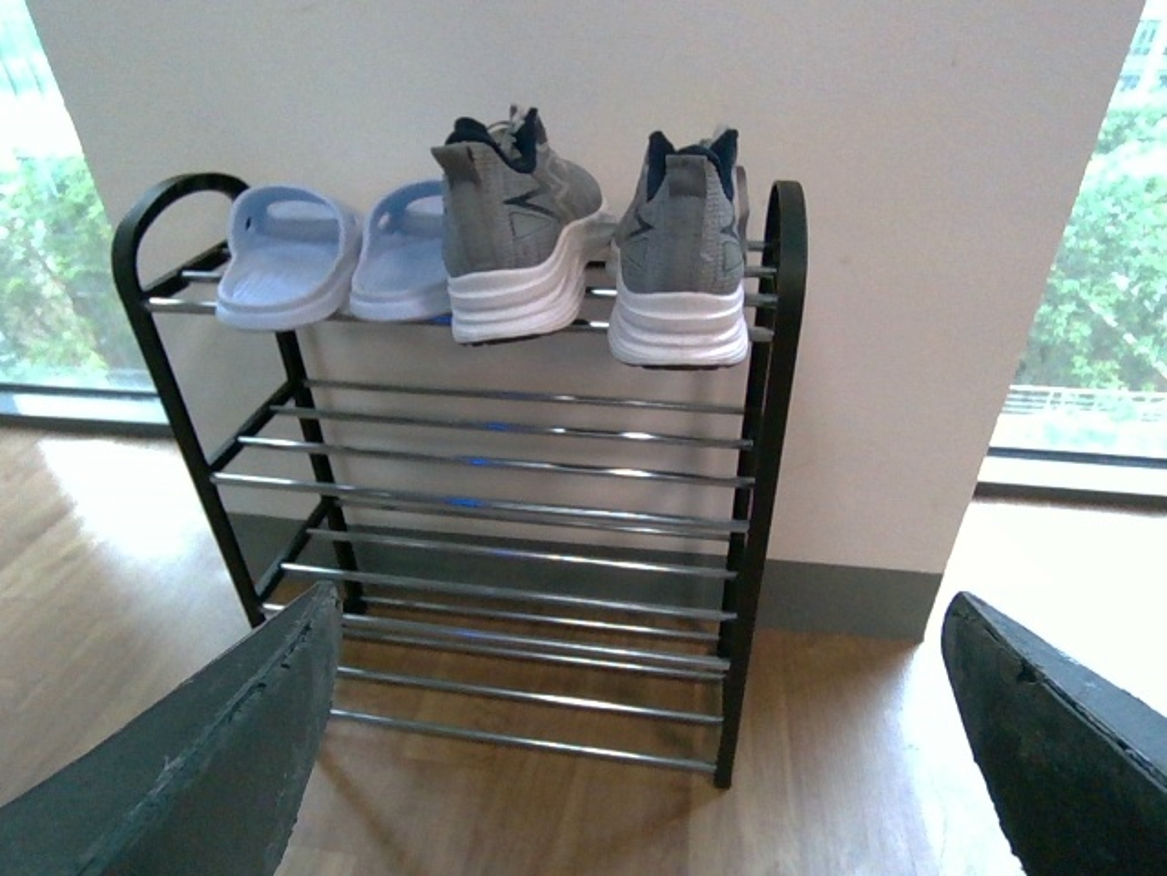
width of the sneaker @ x=529, y=223: 4.3 inches
